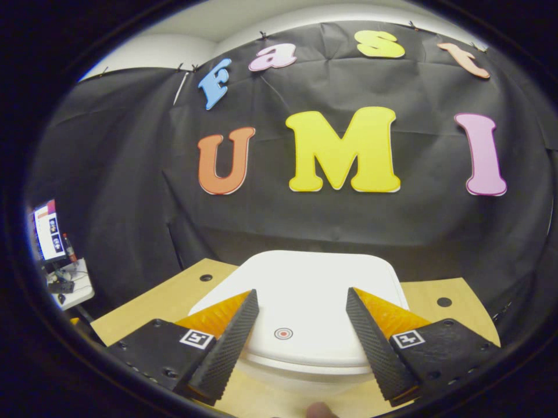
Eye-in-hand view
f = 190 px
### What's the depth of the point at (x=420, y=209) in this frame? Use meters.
0.416 meters.

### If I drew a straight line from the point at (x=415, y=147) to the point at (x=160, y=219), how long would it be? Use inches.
48.5 inches.

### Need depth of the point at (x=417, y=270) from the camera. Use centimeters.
44.7 centimeters.

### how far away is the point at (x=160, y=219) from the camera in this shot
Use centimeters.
93.1 centimeters.

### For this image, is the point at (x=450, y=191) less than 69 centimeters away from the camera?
Yes.

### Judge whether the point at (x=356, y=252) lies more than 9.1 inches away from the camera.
Yes.

